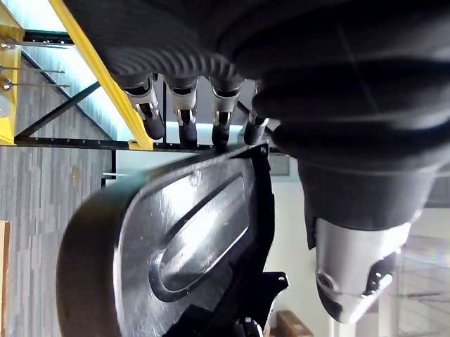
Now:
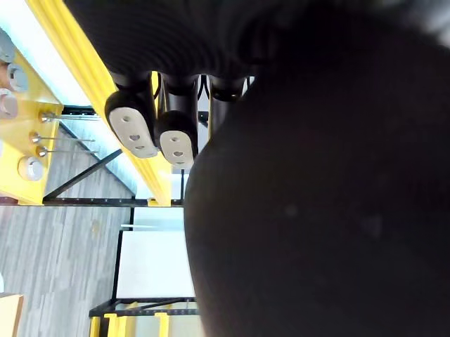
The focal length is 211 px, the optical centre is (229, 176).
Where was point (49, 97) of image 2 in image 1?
[7, 18]
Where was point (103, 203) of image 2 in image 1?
[81, 144]
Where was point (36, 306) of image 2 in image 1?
[25, 246]
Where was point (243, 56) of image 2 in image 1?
on the gripper
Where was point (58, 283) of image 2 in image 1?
[43, 226]
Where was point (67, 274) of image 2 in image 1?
[52, 217]
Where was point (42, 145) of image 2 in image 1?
[5, 77]
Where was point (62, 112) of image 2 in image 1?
[23, 38]
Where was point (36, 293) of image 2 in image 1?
[22, 235]
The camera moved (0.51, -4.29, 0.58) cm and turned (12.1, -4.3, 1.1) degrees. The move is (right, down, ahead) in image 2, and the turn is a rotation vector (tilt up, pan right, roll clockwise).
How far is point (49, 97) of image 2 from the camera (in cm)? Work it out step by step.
In image 1: (7, 18)
Lens distortion: too large to triangulate
Depth ≈ 82.7 cm
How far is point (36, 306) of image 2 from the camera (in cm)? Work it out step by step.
In image 1: (25, 246)
Lens distortion: small
Without the rotation = (25, 246) rotated by (-12.1, 4.3, -1.1) degrees = (38, 297)
Parallax in y = 297 − 306 = -9 px, too small to triangulate
Depth ≈ 104.5 cm
